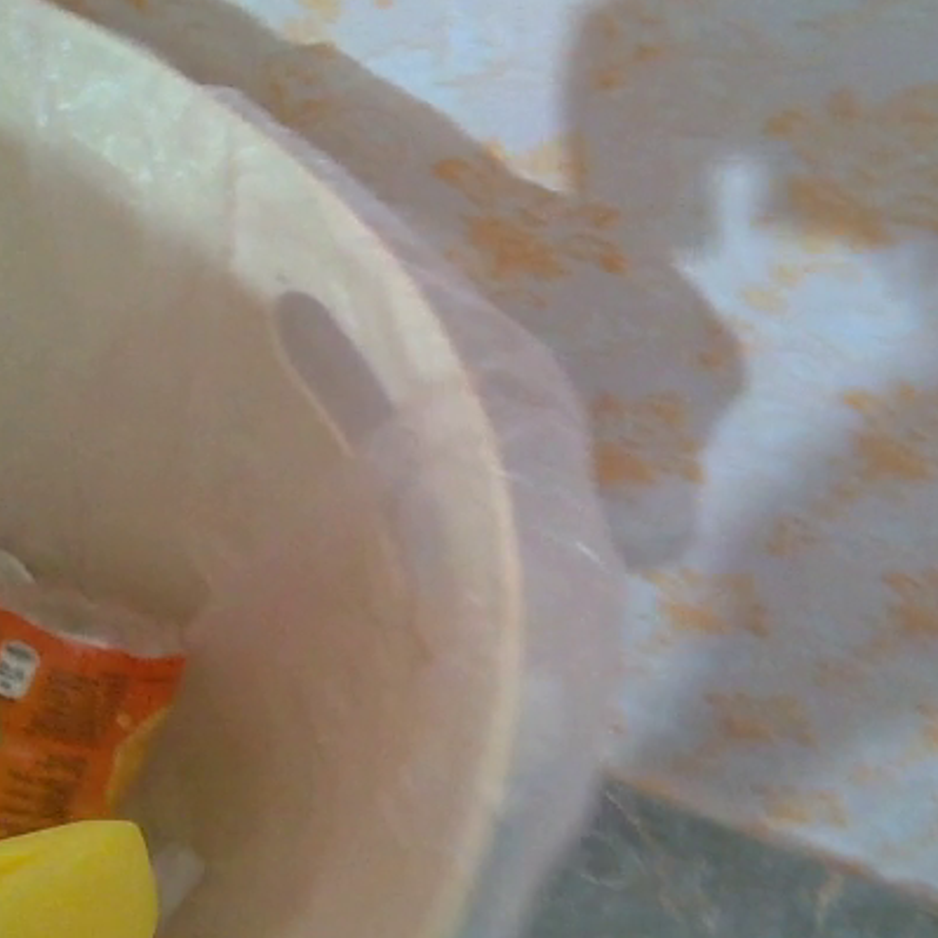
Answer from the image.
I need to line up with the orange-labelled bottle at [50, 711]. How far sideways? I need it in mm. Answer in a sentence.
The left/right displacement of the orange-labelled bottle at [50, 711] relative to the tool tip is 156 mm left.

how far in front of the tool tip is the orange-labelled bottle at [50, 711], along the approach
I need it in mm. Answer in a sentence.
Depth-wise, along the approach, the orange-labelled bottle at [50, 711] lies in front of the fingers by 137 mm.

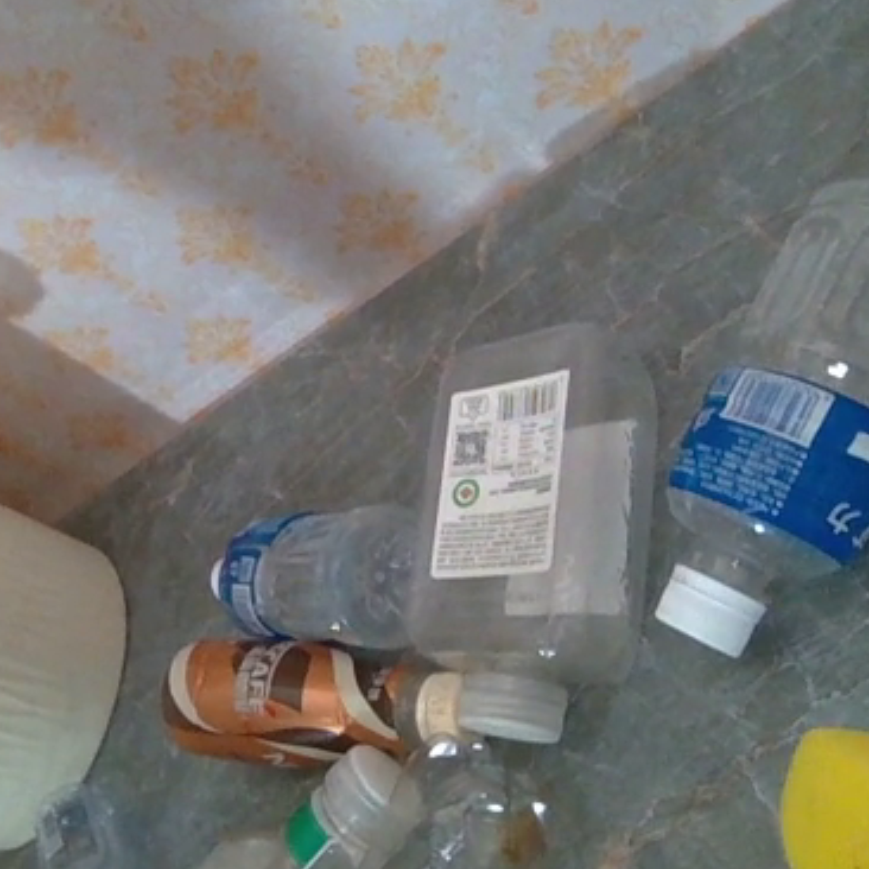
I need to line up with the blue-labelled bottle at [789, 459]. How far sideways? I need it in mm. Answer in a sentence.
The left/right displacement of the blue-labelled bottle at [789, 459] relative to the tool tip is 145 mm right.

how far in front of the tool tip is the blue-labelled bottle at [789, 459], along the approach
I need it in mm. Answer in a sentence.
Depth-wise, along the approach, the blue-labelled bottle at [789, 459] lies in front of the fingers by 184 mm.

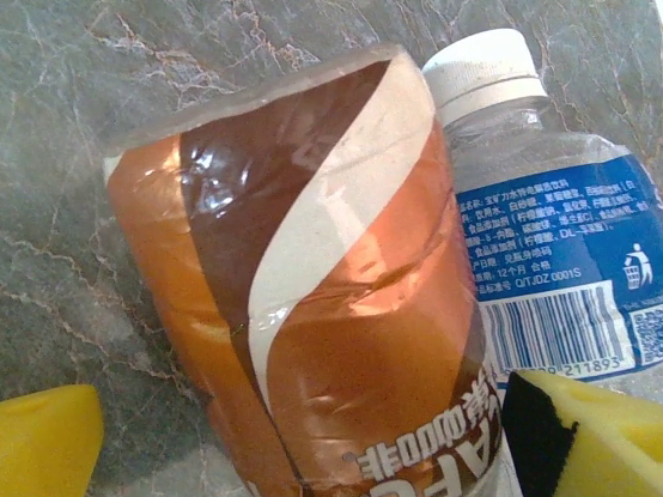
I need to line up with the orange-labelled bottle at [314, 295]. How far sideways? I need it in mm. Answer in a sentence.
The left/right displacement of the orange-labelled bottle at [314, 295] relative to the tool tip is 2 mm right.

how far in front of the tool tip is the blue-labelled bottle at [565, 259], along the approach
I need it in mm. Answer in a sentence.
Depth-wise, along the approach, the blue-labelled bottle at [565, 259] lies in front of the fingers by 18 mm.

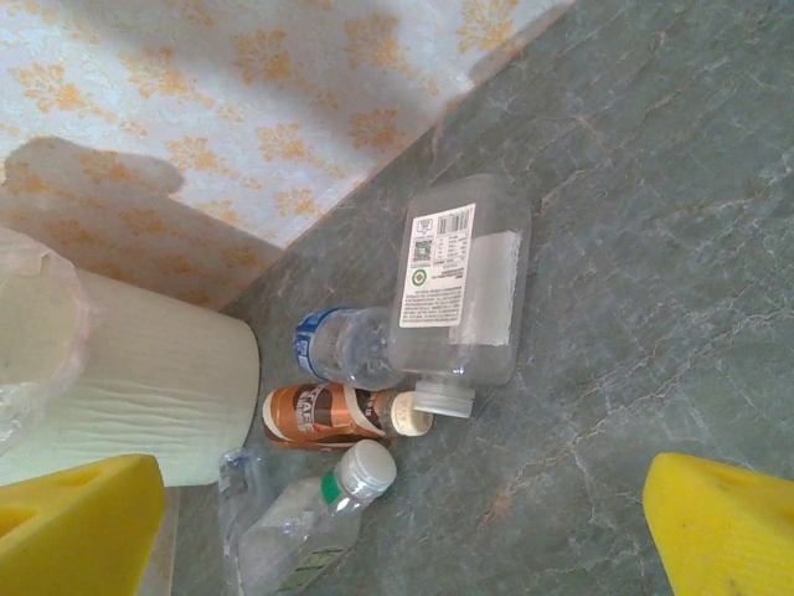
I need to line up with the brown-labelled bottle at [333, 415]. How far sideways? I need it in mm. Answer in a sentence.
The left/right displacement of the brown-labelled bottle at [333, 415] relative to the tool tip is 55 mm left.

how far in front of the tool tip is the blue-labelled bottle at [341, 345], along the approach
I need it in mm. Answer in a sentence.
Depth-wise, along the approach, the blue-labelled bottle at [341, 345] lies in front of the fingers by 238 mm.

